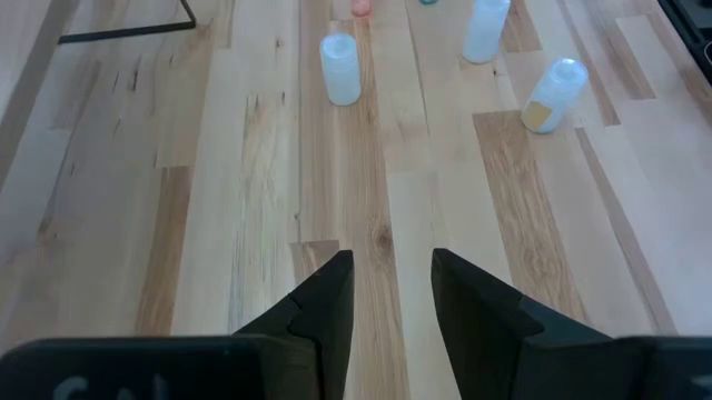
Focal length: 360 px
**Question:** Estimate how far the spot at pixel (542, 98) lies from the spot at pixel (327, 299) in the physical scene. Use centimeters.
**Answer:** 29.8 centimeters.

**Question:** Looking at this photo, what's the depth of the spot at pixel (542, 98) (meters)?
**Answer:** 0.300 meters.

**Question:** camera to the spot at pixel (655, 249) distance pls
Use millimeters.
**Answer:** 282 millimeters.

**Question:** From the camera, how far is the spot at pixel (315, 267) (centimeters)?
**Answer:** 28.7 centimeters.

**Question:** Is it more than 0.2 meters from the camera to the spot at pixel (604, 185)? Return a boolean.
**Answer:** True

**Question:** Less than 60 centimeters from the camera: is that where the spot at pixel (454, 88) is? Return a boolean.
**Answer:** True

